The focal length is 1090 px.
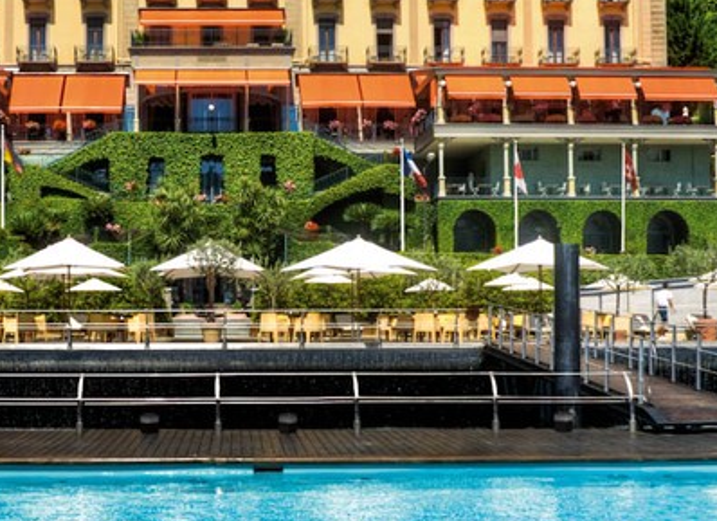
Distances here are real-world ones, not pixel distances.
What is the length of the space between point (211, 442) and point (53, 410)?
498cm

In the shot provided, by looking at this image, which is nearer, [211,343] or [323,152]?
[211,343]

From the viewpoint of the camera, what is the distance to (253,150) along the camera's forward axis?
47276 mm

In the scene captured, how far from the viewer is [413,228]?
46588 millimetres

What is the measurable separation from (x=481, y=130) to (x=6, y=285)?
26329mm

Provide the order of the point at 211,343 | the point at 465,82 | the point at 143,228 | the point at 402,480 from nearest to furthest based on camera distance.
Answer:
the point at 402,480 < the point at 211,343 < the point at 143,228 < the point at 465,82

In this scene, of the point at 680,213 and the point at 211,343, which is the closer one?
the point at 211,343

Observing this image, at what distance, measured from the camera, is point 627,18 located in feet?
194

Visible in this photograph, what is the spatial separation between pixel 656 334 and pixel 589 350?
330 centimetres

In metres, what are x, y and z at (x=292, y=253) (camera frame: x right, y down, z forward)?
(-2.50, -0.28, 41.25)

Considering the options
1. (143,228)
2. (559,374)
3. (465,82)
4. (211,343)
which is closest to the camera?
(559,374)

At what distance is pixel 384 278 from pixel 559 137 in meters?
19.7

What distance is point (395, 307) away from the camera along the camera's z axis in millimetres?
29459

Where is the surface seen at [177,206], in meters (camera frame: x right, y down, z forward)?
(-6.65, -1.98, 39.60)

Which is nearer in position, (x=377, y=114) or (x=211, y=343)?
(x=211, y=343)

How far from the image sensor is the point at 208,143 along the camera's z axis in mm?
47141

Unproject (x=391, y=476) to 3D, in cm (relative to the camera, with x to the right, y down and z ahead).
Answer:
(38, 265, 1375)

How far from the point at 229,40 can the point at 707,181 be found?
23.9 meters

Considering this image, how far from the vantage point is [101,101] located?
167 ft

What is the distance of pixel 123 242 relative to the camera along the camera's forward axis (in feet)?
138

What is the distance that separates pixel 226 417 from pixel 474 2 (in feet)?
143

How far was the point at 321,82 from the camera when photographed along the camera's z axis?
54.4m

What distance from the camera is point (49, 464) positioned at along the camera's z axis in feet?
43.7
